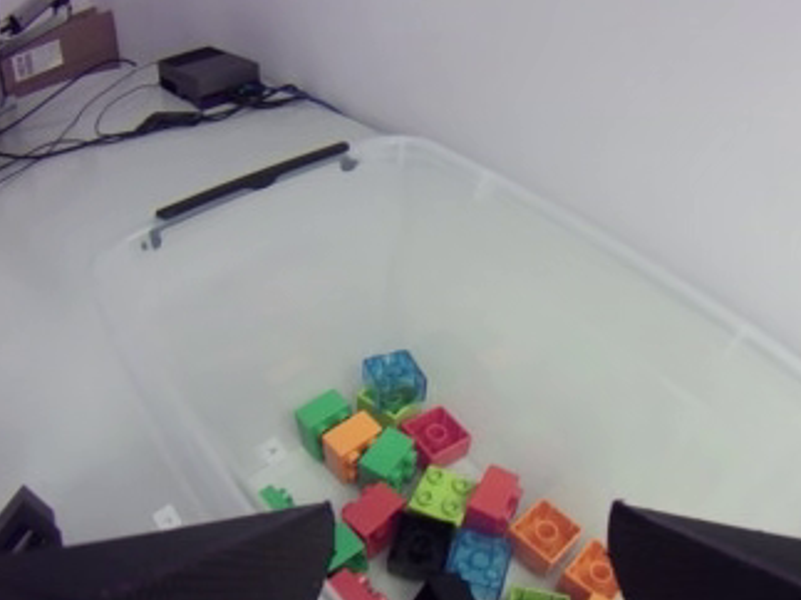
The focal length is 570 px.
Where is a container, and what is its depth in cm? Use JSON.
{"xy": [618, 390], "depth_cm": 25.6}
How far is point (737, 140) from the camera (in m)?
0.414
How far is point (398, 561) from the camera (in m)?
0.286
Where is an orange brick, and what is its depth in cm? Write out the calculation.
Pixel: (541, 534)
Endpoints: (519, 559), (565, 513)
Apparent size = sqrt((565 - 519)**2 + (559 - 513)**2) = 65 px
True size ~ 3.7 cm
Depth = focal length * true size / apparent size = 570 * 3.7 / 65 = 32.4 cm
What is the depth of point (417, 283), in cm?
32.5
